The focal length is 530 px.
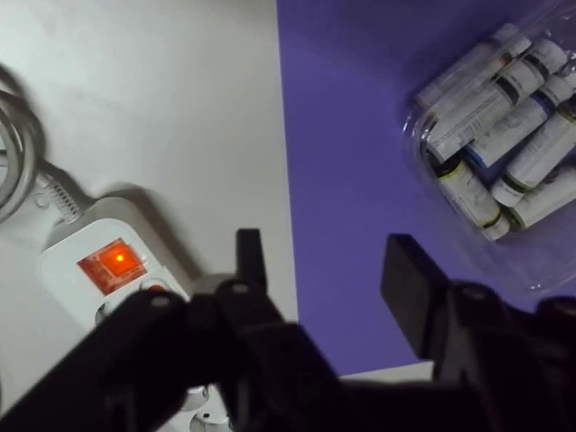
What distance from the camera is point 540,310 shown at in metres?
0.128

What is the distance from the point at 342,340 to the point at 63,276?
0.790 feet

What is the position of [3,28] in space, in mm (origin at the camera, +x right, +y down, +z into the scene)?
(-173, -114, 306)

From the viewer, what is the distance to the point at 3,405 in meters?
0.430

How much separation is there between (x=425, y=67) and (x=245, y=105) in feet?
0.410

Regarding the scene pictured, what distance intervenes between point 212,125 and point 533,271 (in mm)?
288

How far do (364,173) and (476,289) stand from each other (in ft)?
0.887

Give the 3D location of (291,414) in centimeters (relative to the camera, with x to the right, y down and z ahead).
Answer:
(0.0, 2.9, 8.0)

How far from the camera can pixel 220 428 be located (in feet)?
1.461

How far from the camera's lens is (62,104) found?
33.4cm

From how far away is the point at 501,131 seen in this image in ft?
1.247

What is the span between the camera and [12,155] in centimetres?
31.5

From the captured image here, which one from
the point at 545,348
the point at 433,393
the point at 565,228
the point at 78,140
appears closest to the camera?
the point at 433,393

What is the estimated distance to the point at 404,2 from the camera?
1.155 ft

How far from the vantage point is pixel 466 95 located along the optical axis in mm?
347

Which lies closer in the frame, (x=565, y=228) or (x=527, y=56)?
(x=527, y=56)

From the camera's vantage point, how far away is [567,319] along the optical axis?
0.123 metres

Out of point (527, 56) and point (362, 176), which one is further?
point (362, 176)

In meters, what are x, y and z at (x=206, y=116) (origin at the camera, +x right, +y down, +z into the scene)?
(-0.056, -0.068, 0.358)

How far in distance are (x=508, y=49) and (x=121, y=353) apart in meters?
0.328

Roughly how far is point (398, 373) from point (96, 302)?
281 millimetres

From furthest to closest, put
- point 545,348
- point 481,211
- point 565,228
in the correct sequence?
point 565,228, point 481,211, point 545,348
